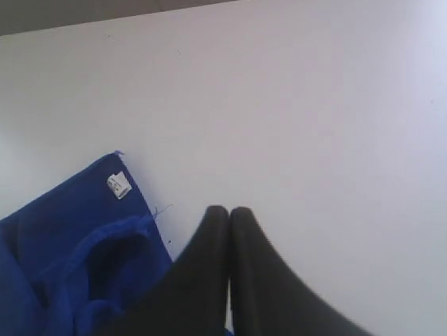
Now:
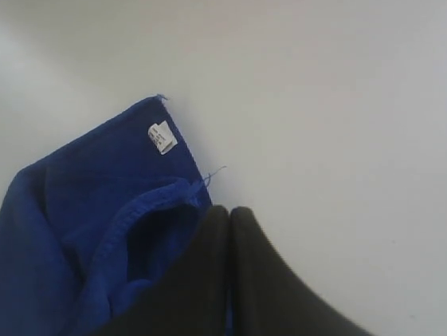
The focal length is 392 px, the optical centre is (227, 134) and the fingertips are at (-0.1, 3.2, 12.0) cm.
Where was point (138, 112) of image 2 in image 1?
[98, 167]
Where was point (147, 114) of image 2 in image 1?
[106, 167]
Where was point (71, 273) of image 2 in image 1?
[37, 303]
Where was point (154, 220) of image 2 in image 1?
[110, 249]
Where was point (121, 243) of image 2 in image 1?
[83, 264]
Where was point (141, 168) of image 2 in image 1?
[101, 212]
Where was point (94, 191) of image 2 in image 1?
[60, 233]
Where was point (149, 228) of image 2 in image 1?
[107, 258]
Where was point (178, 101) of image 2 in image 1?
[132, 157]
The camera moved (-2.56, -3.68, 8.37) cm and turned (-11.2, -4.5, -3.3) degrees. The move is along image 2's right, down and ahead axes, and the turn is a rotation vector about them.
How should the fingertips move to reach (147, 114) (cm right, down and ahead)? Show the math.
Match in image 1: (106, 167)
Lens distortion: small
Corrected for the turn = (106, 167) rotated by (11.2, 4.5, 3.3) degrees = (139, 84)
Shift in y = 84 - 114 = -30 px
Pixels from centre = 84 - 134 = -50 px
Depth = (focal length * move down - pixels from centre * move ahead) / shift = (392 * (-3.68) - (-50) * 8.37) / (-30) = (-1442.56 - (-418.5)) / (-30) = -1024.06 / (-30) = 34.1 cm
Right of the camera = (x - centre x) * depth / focal length = (147 - 227) * 34.1 / 392 = -7.0 cm
Down from the camera = (y - centre y) * depth / focal length = (114 - 134) * 34.1 / 392 = -1.7 cm
From the fingertips = (right, down, depth) - fingertips = (-7.0, -1.7, 34.1) - (-0.1, 3.2, 12.0) = (-6.9, -4.9, 22.1) cm
Is that point where the fingertips would close? no
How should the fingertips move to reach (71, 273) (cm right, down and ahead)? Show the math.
Match in image 1: (37, 303)
Lens distortion: small
Corrected for the turn = (37, 303) rotated by (11.2, 4.5, 3.3) degrees = (77, 205)
Shift in y = 205 - 273 = -68 px
Pixels from centre = 205 - 134 = 71 px
Depth = (focal length * move down - pixels from centre * move ahead) / shift = (392 * (-3.68) - 71 * 8.37) / (-68) = (-1442.56 - 594.27) / (-68) = -2036.83 / (-68) = 30.0 cm
Right of the camera = (x - centre x) * depth / focal length = (71 - 227) * 30.0 / 392 = -11.9 cm
Down from the camera = (y - centre y) * depth / focal length = (273 - 134) * 30.0 / 392 = 10.6 cm
From the fingertips = (right, down, depth) - fingertips = (-11.9, 10.6, 30.0) - (-0.1, 3.2, 12.0) = (-11.8, 7.4, 18.0) cm
Is that point where the fingertips would close? no
